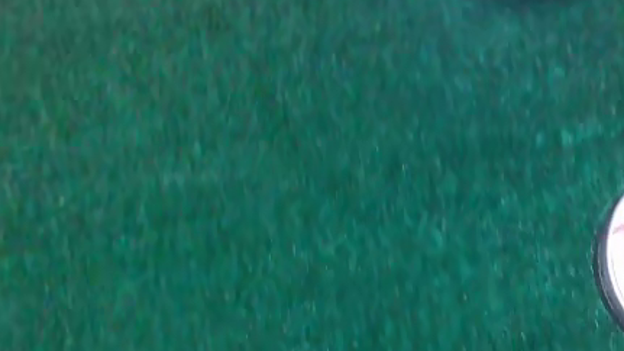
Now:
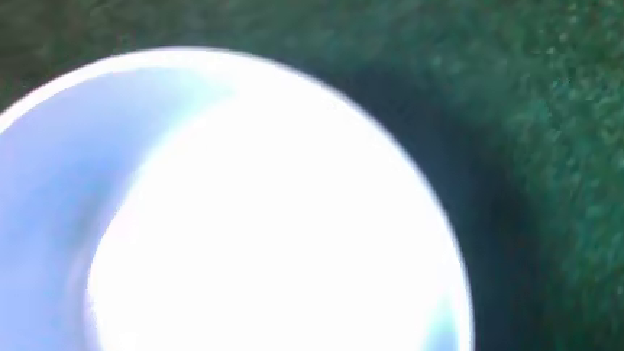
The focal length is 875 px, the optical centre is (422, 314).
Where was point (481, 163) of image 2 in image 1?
out of view
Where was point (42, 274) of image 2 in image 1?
out of view
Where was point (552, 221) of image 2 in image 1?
out of view
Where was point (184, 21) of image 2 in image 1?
out of view
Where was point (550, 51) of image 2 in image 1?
out of view
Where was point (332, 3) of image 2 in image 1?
out of view
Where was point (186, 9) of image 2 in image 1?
out of view
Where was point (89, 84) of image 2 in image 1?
out of view
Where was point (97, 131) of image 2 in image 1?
out of view
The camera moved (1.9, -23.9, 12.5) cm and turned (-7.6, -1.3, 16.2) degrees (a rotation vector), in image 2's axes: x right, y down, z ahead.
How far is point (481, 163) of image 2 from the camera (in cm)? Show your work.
Same point in image 1: out of view, so can't triangulate
Depth ≈ 22.3 cm
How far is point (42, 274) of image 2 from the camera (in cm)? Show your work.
Same point in image 1: out of view, so can't triangulate
Depth ≈ 20.9 cm
